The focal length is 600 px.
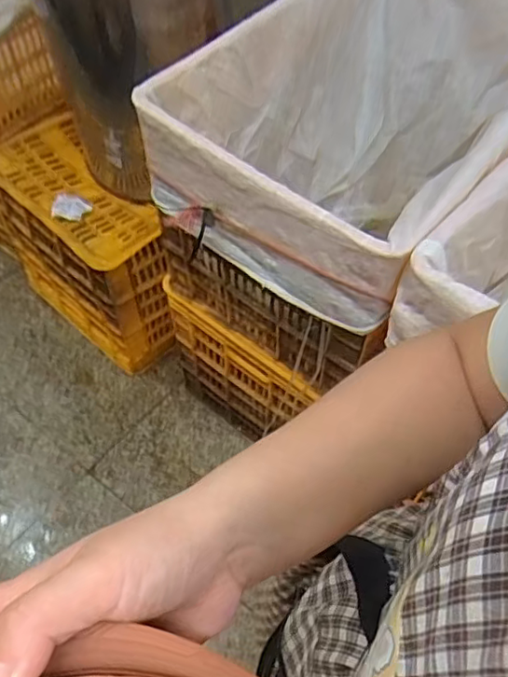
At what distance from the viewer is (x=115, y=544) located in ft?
0.709

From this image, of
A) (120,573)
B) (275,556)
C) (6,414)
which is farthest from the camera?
(6,414)

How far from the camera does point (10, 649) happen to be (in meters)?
0.181

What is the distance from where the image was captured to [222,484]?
10.09 inches

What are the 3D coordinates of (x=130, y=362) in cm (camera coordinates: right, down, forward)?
(-32.2, 6.8, 159.4)

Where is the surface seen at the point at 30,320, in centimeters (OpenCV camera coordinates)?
(-62.8, -4.3, 174.6)

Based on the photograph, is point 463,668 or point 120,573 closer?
point 463,668

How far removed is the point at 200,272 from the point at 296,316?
23.2 cm

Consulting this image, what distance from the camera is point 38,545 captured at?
1.346 meters

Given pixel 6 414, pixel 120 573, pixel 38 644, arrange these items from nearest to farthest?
pixel 38 644, pixel 120 573, pixel 6 414

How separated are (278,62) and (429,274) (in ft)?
1.963

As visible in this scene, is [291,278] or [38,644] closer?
[38,644]

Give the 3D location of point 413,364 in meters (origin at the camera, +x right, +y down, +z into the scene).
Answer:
(0.091, 0.015, 0.339)

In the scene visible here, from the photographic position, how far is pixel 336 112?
51.11 inches

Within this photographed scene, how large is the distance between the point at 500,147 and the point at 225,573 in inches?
31.88

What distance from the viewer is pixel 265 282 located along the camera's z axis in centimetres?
96.5

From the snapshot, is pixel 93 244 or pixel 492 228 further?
pixel 93 244

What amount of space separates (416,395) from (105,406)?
1.349 m

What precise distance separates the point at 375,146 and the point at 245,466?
3.667 ft

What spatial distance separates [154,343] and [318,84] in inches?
28.39

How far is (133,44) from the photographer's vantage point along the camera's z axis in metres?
1.209

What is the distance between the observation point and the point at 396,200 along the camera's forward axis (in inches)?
52.23

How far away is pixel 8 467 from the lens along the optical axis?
146.2cm
